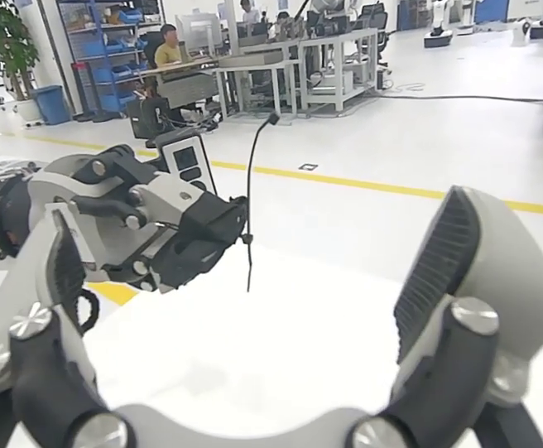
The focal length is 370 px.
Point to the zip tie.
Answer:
(250, 193)

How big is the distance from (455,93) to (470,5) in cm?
323.0

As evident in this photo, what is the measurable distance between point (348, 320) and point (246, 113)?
4.039 meters

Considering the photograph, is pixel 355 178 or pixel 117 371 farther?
pixel 355 178

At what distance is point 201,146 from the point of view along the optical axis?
0.932 ft

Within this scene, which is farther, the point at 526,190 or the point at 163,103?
the point at 163,103

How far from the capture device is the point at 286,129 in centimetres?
359.3

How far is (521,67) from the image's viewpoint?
14.686 ft

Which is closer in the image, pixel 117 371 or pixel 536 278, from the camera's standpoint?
pixel 536 278

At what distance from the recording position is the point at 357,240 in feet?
6.067

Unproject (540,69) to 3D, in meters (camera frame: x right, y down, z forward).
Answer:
(3.045, -1.795, 4.292)

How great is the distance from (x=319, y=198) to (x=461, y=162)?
0.998 meters

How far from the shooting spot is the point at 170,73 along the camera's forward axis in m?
3.901

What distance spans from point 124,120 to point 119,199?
494.0 cm

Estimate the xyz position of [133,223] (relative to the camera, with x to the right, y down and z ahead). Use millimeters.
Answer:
(-68, -1, 176)

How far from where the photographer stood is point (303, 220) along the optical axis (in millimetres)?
2053

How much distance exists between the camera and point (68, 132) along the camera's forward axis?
423.6 centimetres

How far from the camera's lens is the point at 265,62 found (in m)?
3.705
